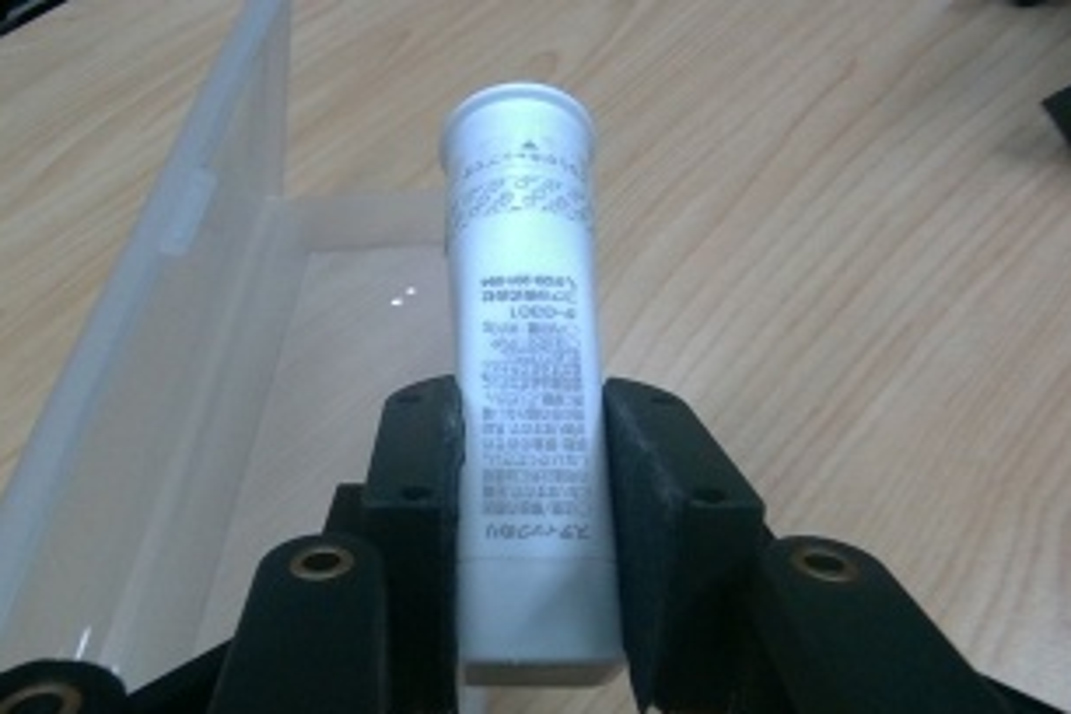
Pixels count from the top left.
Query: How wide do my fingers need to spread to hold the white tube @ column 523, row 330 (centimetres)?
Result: roughly 2.0 centimetres
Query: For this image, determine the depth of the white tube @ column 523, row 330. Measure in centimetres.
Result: roughly 10.6 centimetres
